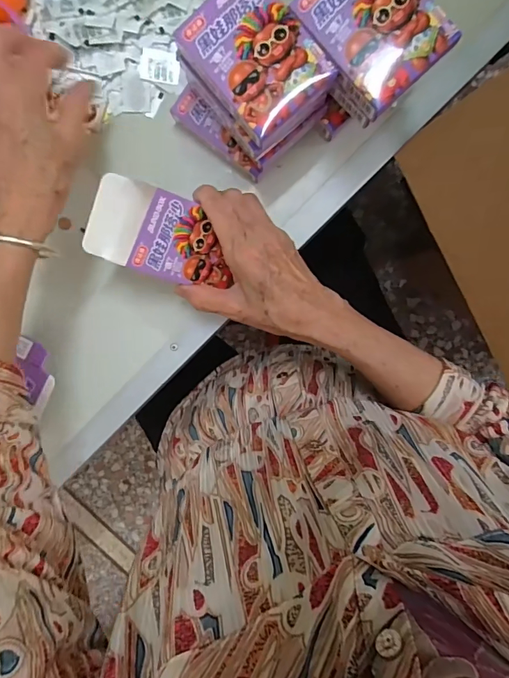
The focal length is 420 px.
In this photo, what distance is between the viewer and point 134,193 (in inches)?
12.26

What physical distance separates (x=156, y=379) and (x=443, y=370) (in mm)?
263

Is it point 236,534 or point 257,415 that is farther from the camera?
point 257,415

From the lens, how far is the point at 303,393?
1.327ft

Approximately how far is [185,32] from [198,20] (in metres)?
0.011

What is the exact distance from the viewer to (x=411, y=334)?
1.035 m

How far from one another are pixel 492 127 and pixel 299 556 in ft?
1.433

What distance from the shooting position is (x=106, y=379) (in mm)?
407

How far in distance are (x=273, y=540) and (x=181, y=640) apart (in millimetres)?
71

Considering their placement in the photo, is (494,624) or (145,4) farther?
(145,4)

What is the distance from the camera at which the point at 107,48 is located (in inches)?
14.13

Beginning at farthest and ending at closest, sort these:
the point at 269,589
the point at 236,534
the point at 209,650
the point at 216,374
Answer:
the point at 216,374
the point at 236,534
the point at 269,589
the point at 209,650

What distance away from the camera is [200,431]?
0.427 metres

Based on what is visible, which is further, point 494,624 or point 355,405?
point 355,405

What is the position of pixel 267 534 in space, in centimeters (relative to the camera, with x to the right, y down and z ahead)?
(0.8, 12.0, 25.2)

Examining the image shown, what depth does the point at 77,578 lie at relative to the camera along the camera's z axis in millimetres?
303

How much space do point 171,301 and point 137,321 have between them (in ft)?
0.134

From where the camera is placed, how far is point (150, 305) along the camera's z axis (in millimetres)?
393

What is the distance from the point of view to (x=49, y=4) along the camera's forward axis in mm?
359

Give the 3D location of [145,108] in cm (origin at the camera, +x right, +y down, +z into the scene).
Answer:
(-9.7, -20.5, 37.5)

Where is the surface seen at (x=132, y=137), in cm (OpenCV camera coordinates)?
(-11.0, -18.1, 37.7)

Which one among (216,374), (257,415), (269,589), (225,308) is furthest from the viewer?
(216,374)

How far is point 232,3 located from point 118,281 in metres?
0.231
